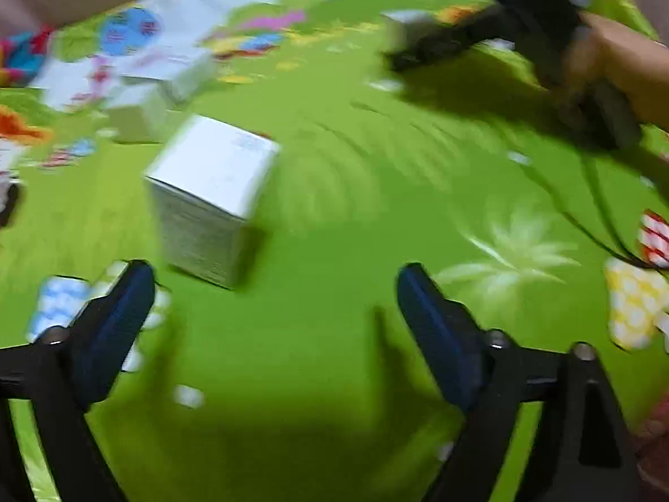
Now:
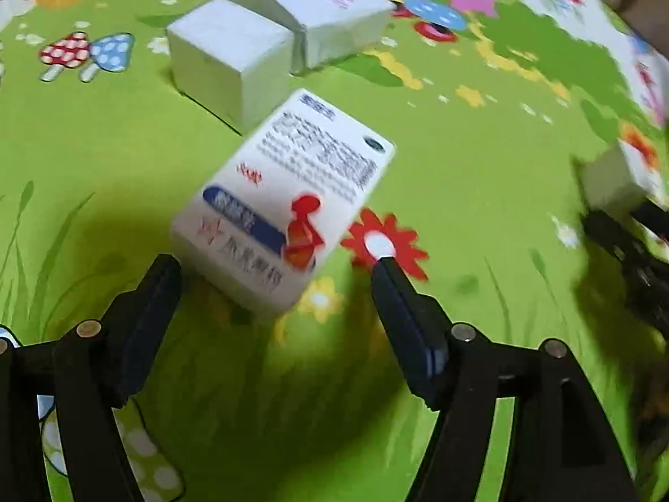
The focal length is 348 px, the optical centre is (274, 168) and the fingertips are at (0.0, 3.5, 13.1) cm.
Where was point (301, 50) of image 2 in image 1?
[166, 92]
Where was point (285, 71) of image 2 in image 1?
[164, 106]
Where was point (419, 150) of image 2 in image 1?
[259, 104]
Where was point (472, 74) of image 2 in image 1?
[287, 55]
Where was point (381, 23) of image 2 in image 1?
[213, 60]
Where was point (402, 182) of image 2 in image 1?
[251, 120]
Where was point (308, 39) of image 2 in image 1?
[171, 87]
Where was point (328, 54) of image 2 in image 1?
[186, 89]
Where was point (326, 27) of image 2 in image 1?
[177, 75]
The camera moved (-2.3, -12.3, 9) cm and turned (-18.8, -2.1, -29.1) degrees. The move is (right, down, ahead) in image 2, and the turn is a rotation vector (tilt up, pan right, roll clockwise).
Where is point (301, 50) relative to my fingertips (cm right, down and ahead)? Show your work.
Match in image 1: (166, 92)
Lens distortion: small
Corrected for the turn = (166, 92) rotated by (18.8, 2.1, 29.1) degrees = (253, -86)
Shift in y = -86 − 50 = -136 px
Pixels from centre = -86 − 168 = -254 px
Depth = (focal length × move down − pixels from centre × move ahead) / shift = (348 × (-12.3) − (-254) × 9) / (-136) = (-4280.4 − (-2286)) / (-136) = -1994.4 / (-136) = 14.7 cm
Right of the camera ≈ 1.2 cm
Down from the camera ≈ -5.2 cm
From the fingertips = (right, down, depth) − fingertips = (1.2, -5.2, 14.7) − (0.0, 3.5, 13.1) = (1.2, -8.7, 1.6) cm
Between the fingers? no
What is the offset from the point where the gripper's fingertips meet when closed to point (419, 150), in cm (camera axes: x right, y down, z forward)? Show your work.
Match in image 1: (259, 104)
Lens distortion: small
Corrected for the turn = (259, 104) rotated by (18.8, 2.1, 29.1) degrees = (338, -17)
Shift in y = -17 − 150 = -167 px
Pixels from centre = -17 − 168 = -185 px
Depth = (focal length × move down − pixels from centre × move ahead) / shift = (348 × (-12.3) − (-185) × 9) / (-167) = (-4280.4 − (-1665)) / (-167) = -2615.4 / (-167) = 15.7 cm
Right of the camera ≈ 7.0 cm
Down from the camera ≈ -0.9 cm
From the fingertips = (right, down, depth) − fingertips = (7.0, -0.9, 15.7) − (0.0, 3.5, 13.1) = (7.0, -4.4, 2.6) cm
Between the fingers? no
